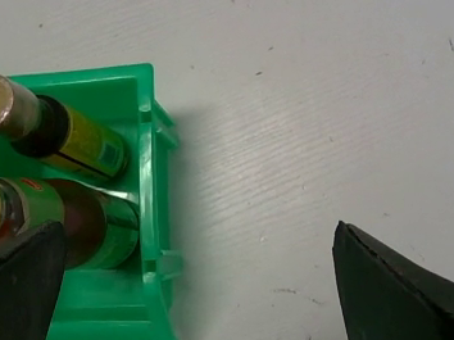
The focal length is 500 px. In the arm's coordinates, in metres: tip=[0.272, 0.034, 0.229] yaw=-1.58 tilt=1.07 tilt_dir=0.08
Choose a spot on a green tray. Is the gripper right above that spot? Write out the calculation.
Green tray: at (107, 307)
Going straight down, the gripper lands at: (257, 256)
Gap right in the picture ~ -0.110 m
Gap up in the picture ~ -0.037 m
Picture right, in the arm's axes = (cos(yaw), sin(yaw)) = (cos(-1.58), sin(-1.58)) = (-0.009, -1.000)
Picture up, in the arm's axes = (-sin(yaw), cos(yaw)) = (1.000, -0.009)
Move = gap right * picture right + gap up * picture up = -0.110 * (-0.009, -1.000) + (-0.037) * (1.000, -0.009) = (-0.036, 0.110) m
Target = tip + move = (0.272, 0.034) + (-0.036, 0.110) = (0.236, 0.144) m
Distance to move = sqrt((-0.036)**2 + 0.110**2) = 0.116 m
Lined up (within 0.02 m)? 0.116 >= 0.02, so no
